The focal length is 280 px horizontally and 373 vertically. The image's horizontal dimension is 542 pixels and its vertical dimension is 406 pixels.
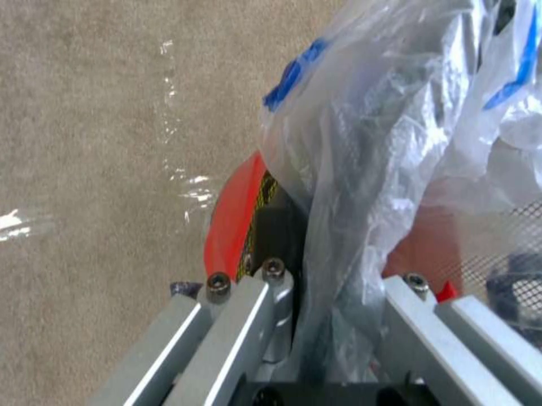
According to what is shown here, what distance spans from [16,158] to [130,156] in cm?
13.5

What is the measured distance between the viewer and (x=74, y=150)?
0.39 metres

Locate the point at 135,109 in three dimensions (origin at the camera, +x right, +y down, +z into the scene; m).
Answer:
(-0.209, -0.109, 0.427)

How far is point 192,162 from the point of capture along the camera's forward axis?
449mm

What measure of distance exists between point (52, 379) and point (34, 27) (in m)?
0.36

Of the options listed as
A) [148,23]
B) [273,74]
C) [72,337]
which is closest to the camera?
[72,337]

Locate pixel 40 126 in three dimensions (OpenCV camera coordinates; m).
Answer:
(-0.316, -0.079, 0.376)

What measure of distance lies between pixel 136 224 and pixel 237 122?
210 mm

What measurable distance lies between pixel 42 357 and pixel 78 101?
264 mm

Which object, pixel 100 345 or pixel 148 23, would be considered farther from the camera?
pixel 148 23

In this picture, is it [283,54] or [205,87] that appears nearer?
[205,87]

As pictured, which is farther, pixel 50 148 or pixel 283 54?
pixel 283 54

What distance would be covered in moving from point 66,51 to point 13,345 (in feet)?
1.00

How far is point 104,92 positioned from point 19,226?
0.579 feet

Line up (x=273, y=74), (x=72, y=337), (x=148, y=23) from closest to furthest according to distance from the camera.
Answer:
(x=72, y=337), (x=148, y=23), (x=273, y=74)

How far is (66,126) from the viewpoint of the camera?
38.7cm

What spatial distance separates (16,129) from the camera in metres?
0.36

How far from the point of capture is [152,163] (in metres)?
0.43

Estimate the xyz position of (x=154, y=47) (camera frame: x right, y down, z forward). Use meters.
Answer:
(-0.190, -0.192, 0.451)

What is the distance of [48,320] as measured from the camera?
13.90 inches

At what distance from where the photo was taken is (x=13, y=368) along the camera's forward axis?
332 mm

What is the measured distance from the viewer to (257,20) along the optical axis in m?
0.54

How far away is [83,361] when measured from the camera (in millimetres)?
360
